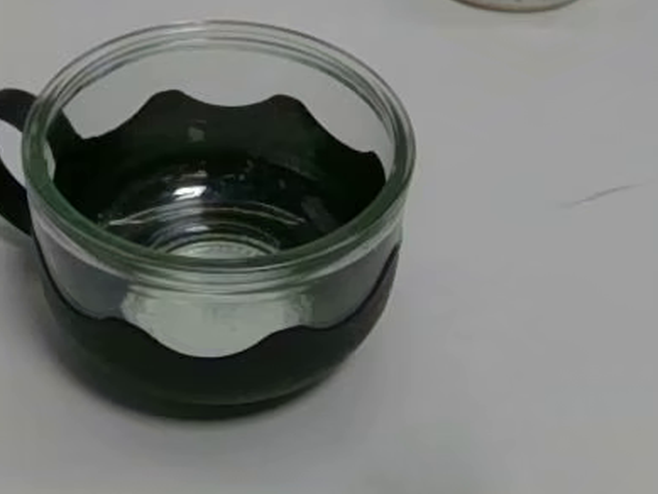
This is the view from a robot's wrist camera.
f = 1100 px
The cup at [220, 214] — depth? 254 mm
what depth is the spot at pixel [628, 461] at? 227 mm
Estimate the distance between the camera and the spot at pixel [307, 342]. 209 mm
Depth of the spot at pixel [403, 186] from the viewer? 206 mm
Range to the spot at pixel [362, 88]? 228 mm
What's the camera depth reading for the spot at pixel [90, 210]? 236 mm
